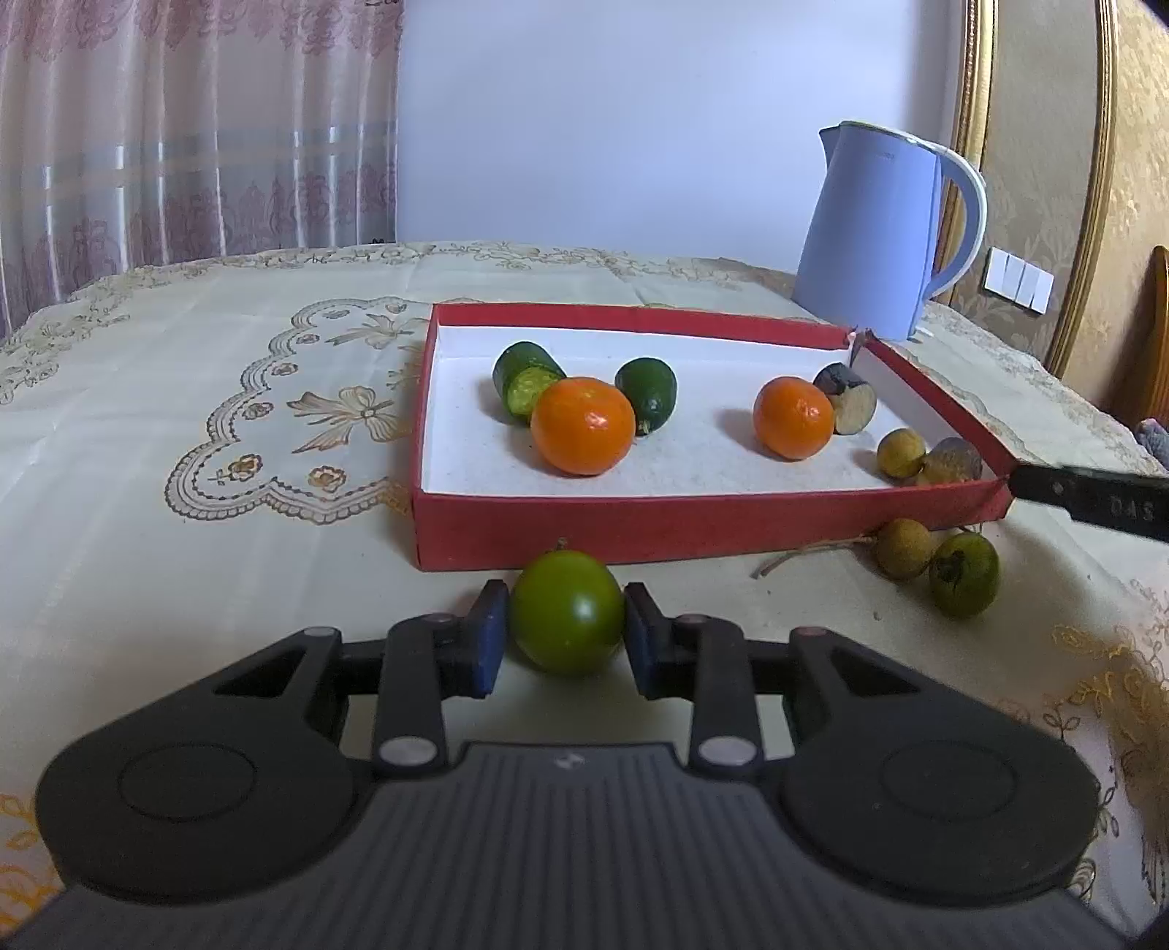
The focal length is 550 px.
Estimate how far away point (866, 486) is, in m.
0.257
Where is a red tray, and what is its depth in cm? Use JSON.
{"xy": [701, 515], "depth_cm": 18.1}
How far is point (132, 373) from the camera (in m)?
0.280
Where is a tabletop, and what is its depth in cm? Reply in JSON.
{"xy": [183, 526], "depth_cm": 17.9}
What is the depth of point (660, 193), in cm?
105.5
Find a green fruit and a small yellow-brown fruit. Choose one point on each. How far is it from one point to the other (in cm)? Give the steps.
Green fruit: at (566, 621), depth ~ 13.4 cm
Small yellow-brown fruit: at (900, 453), depth ~ 24.9 cm
Gap in the image plane ~ 18.0 cm
Depth gap = 24.9 - 13.4 = 11.5 cm
Total distance = sqrt(gap in the image plane**2 + depth gap**2) = sqrt(18.0**2 + 11.5**2) = 21.4 cm
